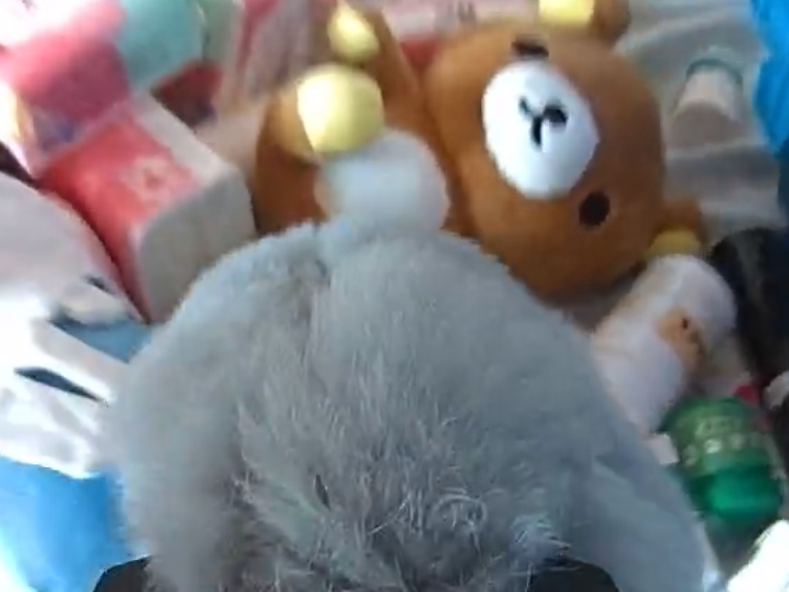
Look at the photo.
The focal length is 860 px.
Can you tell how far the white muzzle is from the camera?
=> About 0.290 metres.
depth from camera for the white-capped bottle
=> About 0.294 metres.
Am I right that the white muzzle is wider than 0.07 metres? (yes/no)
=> No.
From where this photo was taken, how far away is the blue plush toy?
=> About 0.207 metres.
